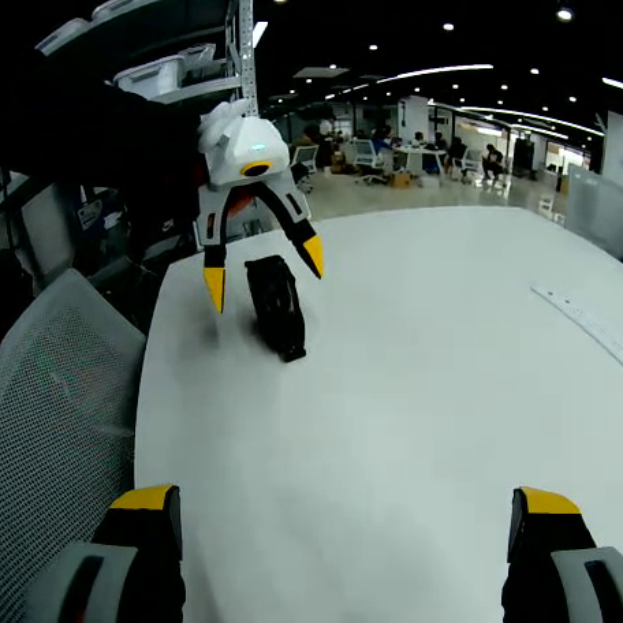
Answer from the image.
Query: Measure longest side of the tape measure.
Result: 114 mm
